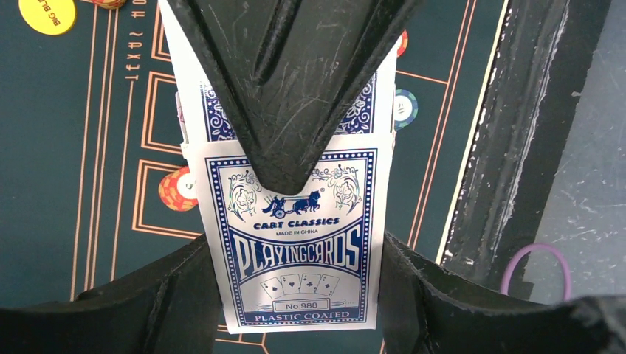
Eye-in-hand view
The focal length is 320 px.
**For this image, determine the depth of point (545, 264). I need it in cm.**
40.0 cm.

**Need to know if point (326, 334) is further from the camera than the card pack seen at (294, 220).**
Yes.

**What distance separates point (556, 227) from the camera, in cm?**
39.3 cm.

